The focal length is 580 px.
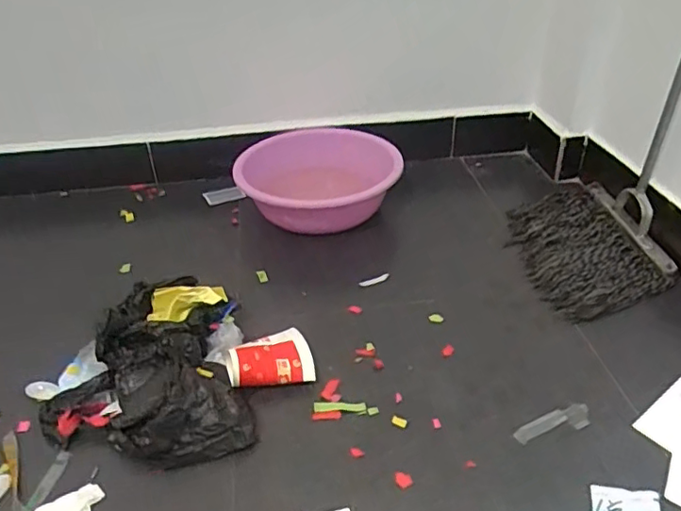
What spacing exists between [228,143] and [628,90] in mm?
941

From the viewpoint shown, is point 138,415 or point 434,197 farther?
point 434,197

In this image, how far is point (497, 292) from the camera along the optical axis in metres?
1.076

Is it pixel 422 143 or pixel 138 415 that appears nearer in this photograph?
pixel 138 415

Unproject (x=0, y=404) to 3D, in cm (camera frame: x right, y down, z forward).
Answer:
(-51.5, 22.7, 87.9)

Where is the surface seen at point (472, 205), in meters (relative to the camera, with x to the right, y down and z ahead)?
(0.310, -0.119, 1.365)

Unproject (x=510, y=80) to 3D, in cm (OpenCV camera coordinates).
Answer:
(40.8, -41.9, 138.8)

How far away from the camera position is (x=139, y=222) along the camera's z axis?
1397 millimetres

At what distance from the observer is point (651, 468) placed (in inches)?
29.77

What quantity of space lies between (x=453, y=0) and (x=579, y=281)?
0.573 meters

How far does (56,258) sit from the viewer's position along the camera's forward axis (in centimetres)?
136.5

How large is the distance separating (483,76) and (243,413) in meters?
0.966

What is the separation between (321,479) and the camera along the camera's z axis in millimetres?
765

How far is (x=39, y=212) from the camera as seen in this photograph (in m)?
1.330

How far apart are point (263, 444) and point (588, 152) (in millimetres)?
1013

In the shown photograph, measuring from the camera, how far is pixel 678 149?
1.057 m

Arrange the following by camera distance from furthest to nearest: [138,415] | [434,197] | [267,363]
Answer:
[434,197] → [267,363] → [138,415]

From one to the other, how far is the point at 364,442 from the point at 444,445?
0.366ft

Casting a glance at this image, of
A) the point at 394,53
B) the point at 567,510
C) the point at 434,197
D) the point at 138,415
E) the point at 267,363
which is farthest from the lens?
the point at 434,197

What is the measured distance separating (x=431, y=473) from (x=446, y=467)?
0.024 m

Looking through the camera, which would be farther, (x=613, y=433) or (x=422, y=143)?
(x=422, y=143)

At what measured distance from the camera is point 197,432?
0.788 meters

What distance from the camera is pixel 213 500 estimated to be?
0.747m
